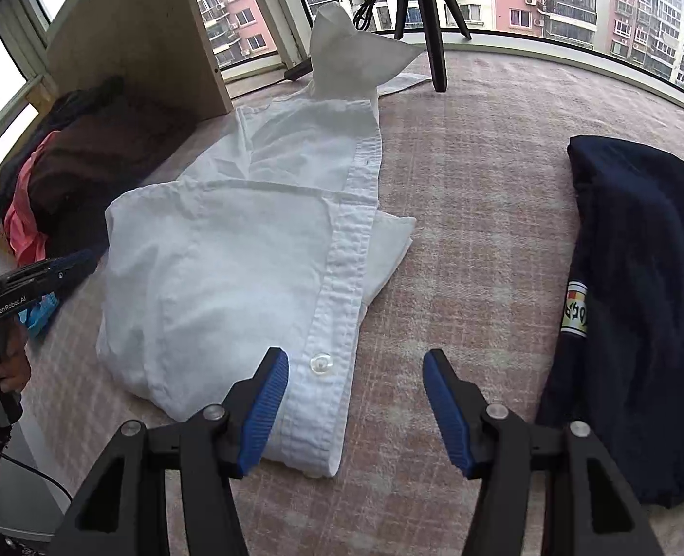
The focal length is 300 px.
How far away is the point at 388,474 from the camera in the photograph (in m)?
0.13

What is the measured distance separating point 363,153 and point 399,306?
0.455 ft

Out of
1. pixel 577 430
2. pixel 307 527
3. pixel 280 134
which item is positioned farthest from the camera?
pixel 280 134

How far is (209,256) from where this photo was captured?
0.18 metres

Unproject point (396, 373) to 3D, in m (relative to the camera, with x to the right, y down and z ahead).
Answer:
(0.030, 0.053, 0.158)

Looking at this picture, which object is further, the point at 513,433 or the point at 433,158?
the point at 433,158

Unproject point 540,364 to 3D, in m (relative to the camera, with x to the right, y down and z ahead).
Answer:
(0.110, 0.049, 0.135)

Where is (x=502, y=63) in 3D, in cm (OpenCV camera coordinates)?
(21.8, -29.7, 28.8)

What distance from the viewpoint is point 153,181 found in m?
0.36

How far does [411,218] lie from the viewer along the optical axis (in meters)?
0.19

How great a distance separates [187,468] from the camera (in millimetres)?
53

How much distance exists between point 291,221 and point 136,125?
0.39 meters

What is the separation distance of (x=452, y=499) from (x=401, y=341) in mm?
96

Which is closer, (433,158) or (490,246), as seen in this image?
(490,246)

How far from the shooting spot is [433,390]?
0.10m

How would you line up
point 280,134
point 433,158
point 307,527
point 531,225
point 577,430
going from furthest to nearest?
1. point 280,134
2. point 433,158
3. point 531,225
4. point 307,527
5. point 577,430

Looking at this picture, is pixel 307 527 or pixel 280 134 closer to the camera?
pixel 307 527

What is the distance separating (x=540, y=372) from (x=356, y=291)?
0.376 ft

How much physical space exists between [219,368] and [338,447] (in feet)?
0.24

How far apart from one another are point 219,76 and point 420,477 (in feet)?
1.69

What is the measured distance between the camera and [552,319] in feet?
0.47

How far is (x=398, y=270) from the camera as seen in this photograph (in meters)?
0.19

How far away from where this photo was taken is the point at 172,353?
0.15m
